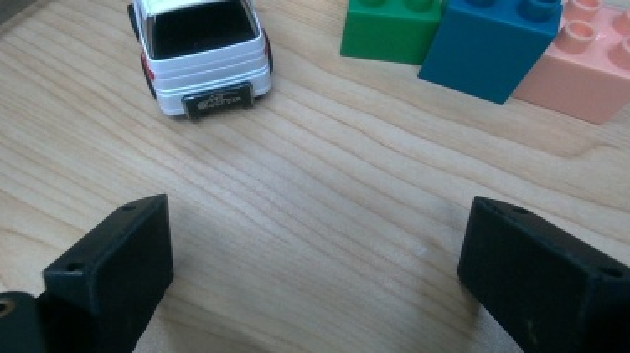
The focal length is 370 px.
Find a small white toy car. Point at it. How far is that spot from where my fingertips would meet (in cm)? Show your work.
Where the fingertips would meet: pixel (308, 221), depth ≈ 11.2 cm
Small white toy car: pixel (201, 37), depth ≈ 10.7 cm
Ahead = object depth - fingertip depth = 10.7 - 11.2 = -0.5 cm
Right of the fingertips ≈ -3.2 cm
Down from the fingertips ≈ -5.5 cm
Straight-line distance = √(ahead² + right² + down²) = √((-0.5)² + (-3.2)² + (-5.5)²) = 6.4 cm
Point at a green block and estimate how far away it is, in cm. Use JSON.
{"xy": [391, 25], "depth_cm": 12.6}
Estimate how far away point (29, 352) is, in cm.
4.9
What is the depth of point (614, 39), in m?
0.12
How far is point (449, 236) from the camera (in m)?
0.11
